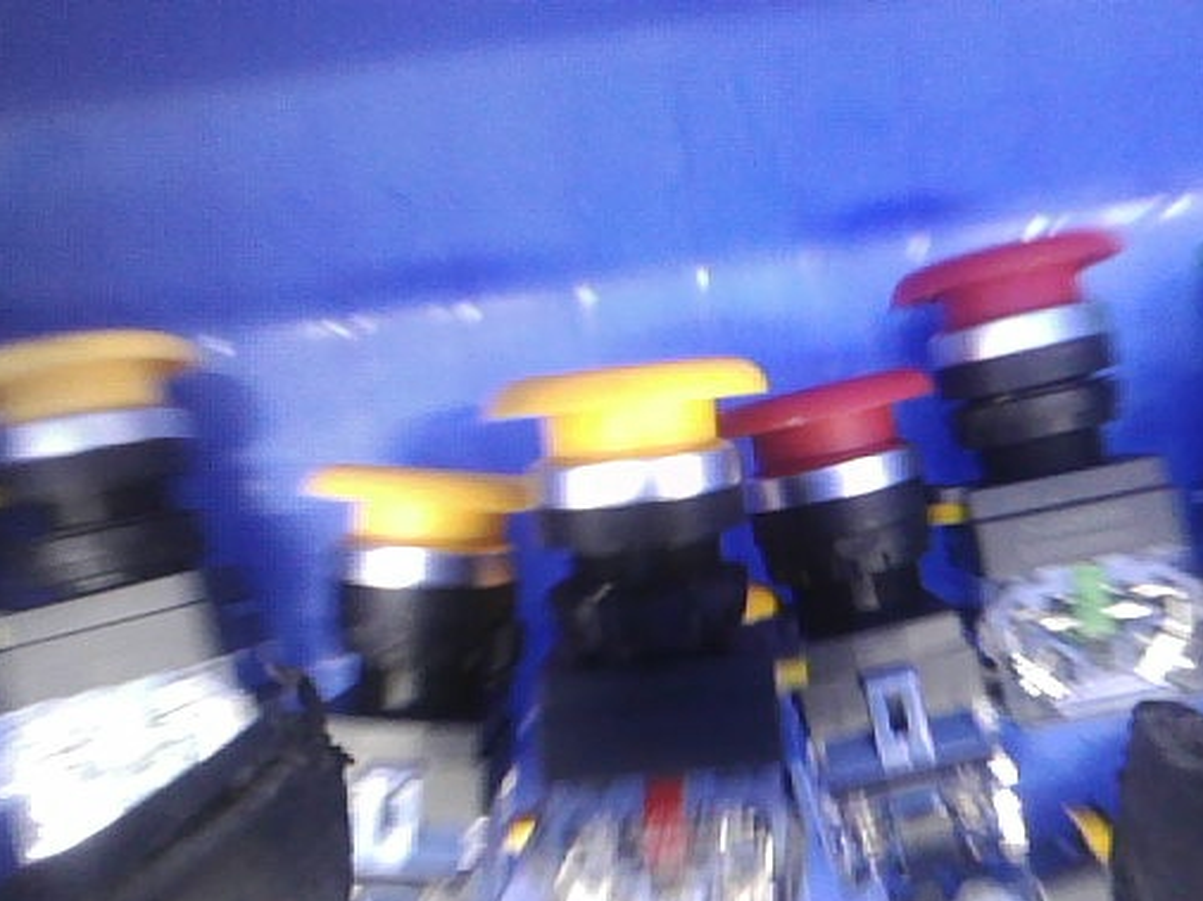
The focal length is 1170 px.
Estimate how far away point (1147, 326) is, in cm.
19.7
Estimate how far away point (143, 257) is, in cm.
19.9
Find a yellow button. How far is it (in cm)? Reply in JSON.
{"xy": [105, 369], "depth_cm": 17.3}
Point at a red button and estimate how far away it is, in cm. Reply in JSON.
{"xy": [1013, 279], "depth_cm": 17.2}
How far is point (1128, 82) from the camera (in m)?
0.201
